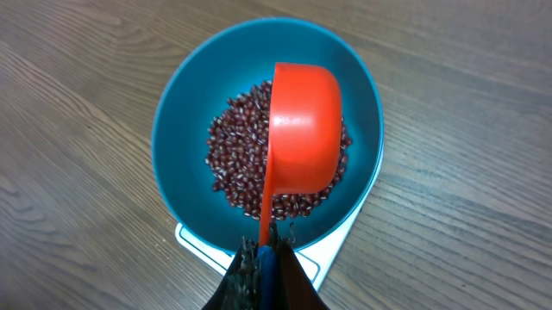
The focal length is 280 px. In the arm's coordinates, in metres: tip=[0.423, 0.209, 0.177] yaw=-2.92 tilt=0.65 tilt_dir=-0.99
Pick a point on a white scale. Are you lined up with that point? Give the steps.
White scale: pixel (316, 255)
Where the gripper would land if lowered straight down: (310, 231)
Offset right in the picture ≈ -0.004 m
Offset up in the picture ≈ -0.027 m
Picture right, in the arm's axes = (cos(yaw), sin(yaw)) = (cos(-2.92), sin(-2.92)) = (-0.976, -0.220)
Picture up, in the arm's axes = (-sin(yaw), cos(yaw)) = (0.220, -0.976)
Move = offset right · picture right + offset up · picture up = -0.004 · (-0.976, -0.220) + (-0.027) · (0.220, -0.976) = (-0.002, 0.027) m
Goal = tip + move = (0.423, 0.209) + (-0.002, 0.027) = (0.421, 0.236) m
Length of the move = √((-0.002)² + 0.027²) = 0.027 m
Lined up (within 0.02 m)? 0.027 ≥ 0.02, so no
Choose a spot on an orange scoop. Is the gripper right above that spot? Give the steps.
Orange scoop: pixel (305, 102)
Where the gripper would land if lowered straight down: (310, 231)
Offset right in the picture ≈ 0.011 m
Offset up in the picture ≈ 0.057 m
Picture right, in the arm's axes = (cos(yaw), sin(yaw)) = (cos(-2.92), sin(-2.92)) = (-0.976, -0.220)
Picture up, in the arm's axes = (-sin(yaw), cos(yaw)) = (0.220, -0.976)
Move = offset right · picture right + offset up · picture up = 0.011 · (-0.976, -0.220) + 0.057 · (0.220, -0.976) = (0.002, -0.058) m
Goal = tip + move = (0.423, 0.209) + (0.002, -0.058) = (0.425, 0.151) m
Length of the move = √(0.002² + (-0.058)²) = 0.058 m
Lined up (within 0.02 m)? 0.058 ≥ 0.02, so no
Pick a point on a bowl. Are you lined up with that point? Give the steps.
Bowl: pixel (228, 65)
Where the gripper would land if lowered straight down: (310, 231)
Offset right in the picture ≈ -0.069 m
Offset up in the picture ≈ 0.134 m
Picture right, in the arm's axes = (cos(yaw), sin(yaw)) = (cos(-2.92), sin(-2.92)) = (-0.976, -0.220)
Picture up, in the arm's axes = (-sin(yaw), cos(yaw)) = (0.220, -0.976)
Move = offset right · picture right + offset up · picture up = -0.069 · (-0.976, -0.220) + 0.134 · (0.220, -0.976) = (0.097, -0.116) m
Goal = tip + move = (0.423, 0.209) + (0.097, -0.116) = (0.520, 0.093) m
Length of the move = √(0.097² + (-0.116)²) = 0.151 m
Lined up (within 0.02 m)? 0.151 ≥ 0.02, so no
